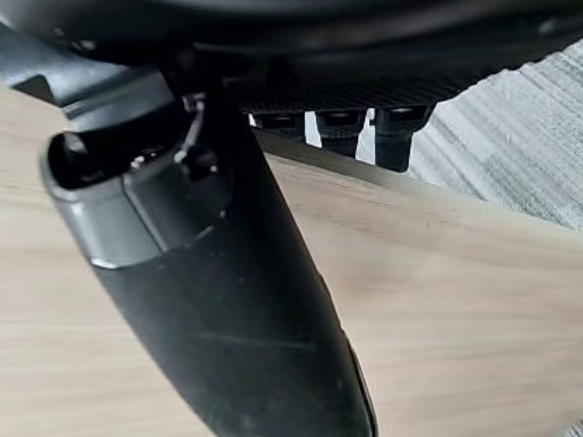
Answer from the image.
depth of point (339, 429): 3.5in
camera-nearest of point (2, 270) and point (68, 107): point (68, 107)
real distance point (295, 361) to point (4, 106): 2.7in
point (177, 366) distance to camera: 2.8in
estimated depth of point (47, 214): 3.4in
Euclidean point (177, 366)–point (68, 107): 1.7in
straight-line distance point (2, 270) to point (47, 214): 0.8in
